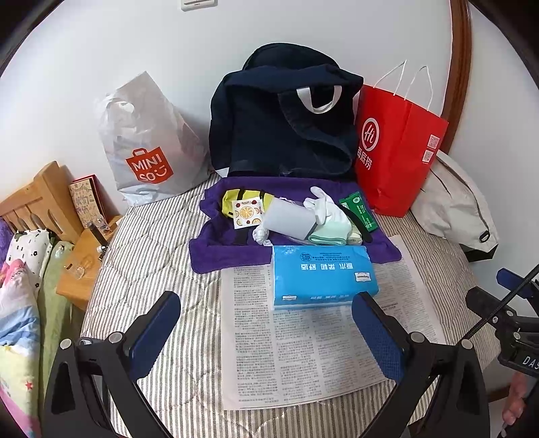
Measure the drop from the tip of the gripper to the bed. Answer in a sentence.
I'd estimate 183 mm.
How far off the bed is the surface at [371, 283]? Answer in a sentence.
Its height is 57 mm.
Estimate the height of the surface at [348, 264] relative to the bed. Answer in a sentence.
It's 61 mm up.
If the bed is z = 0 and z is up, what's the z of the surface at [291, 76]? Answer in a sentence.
Its height is 273 mm.
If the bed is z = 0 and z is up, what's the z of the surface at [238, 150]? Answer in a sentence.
Its height is 79 mm.
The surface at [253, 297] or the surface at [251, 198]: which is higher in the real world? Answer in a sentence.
The surface at [251, 198] is higher.
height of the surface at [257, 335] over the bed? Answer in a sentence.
It's 0 mm up.
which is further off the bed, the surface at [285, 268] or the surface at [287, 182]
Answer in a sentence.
The surface at [285, 268] is higher.
